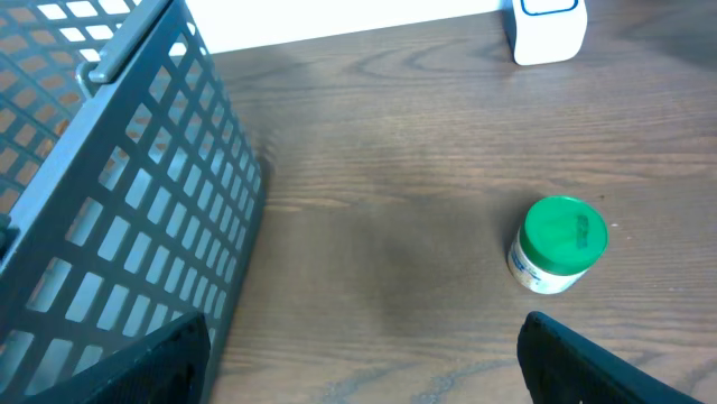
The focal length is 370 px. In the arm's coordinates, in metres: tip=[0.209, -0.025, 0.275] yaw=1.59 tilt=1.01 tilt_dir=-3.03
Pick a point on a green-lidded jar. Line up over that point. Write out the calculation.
Green-lidded jar: pixel (558, 246)
Where the gripper would land: (403, 398)
Gap right in the image ≈ 0.136 m
Gap up in the image ≈ 0.104 m
Image right, in the arm's axes = (cos(yaw), sin(yaw)) = (cos(1.59), sin(1.59)) = (-0.019, 1.000)
Image up, in the arm's axes = (-sin(yaw), cos(yaw)) = (-1.000, -0.019)
Move = gap right · image right + gap up · image up = 0.136 · (-0.019, 1.000) + 0.104 · (-1.000, -0.019) = (-0.107, 0.134) m
New position = tip + move = (0.209, -0.025) + (-0.107, 0.134) = (0.102, 0.109) m
Length of the move = √((-0.107)² + 0.134²) = 0.171 m
Lined up to begin with (within 0.02 m)? 0.171 ≥ 0.02, so no
